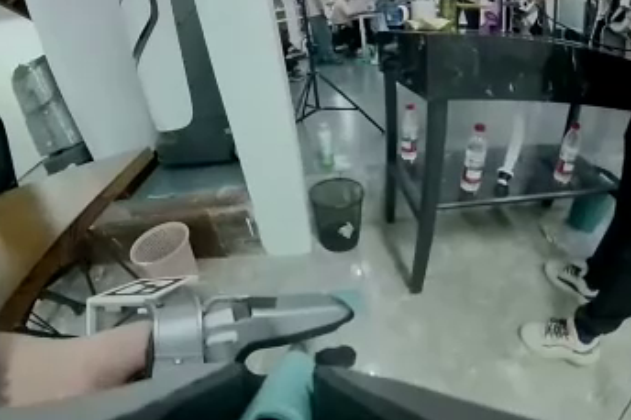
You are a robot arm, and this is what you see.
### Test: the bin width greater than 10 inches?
no

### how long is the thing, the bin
13.2 inches

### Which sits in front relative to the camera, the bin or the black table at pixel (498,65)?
the black table

